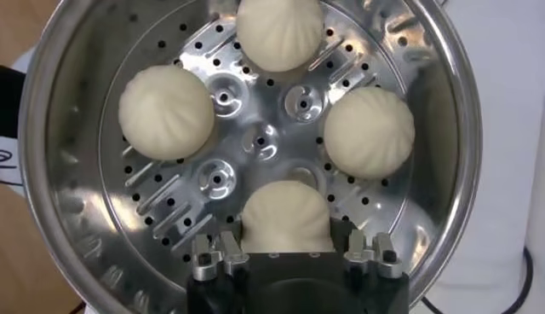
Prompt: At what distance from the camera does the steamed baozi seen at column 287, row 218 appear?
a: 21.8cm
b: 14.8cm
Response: a

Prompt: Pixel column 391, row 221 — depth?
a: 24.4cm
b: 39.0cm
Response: a

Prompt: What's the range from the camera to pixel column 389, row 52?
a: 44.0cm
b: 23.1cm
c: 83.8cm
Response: b

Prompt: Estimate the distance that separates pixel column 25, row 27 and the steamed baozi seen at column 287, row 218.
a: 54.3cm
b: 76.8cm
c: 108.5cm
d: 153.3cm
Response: d

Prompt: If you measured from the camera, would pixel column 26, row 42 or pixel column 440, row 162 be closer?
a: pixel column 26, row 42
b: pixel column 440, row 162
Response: b

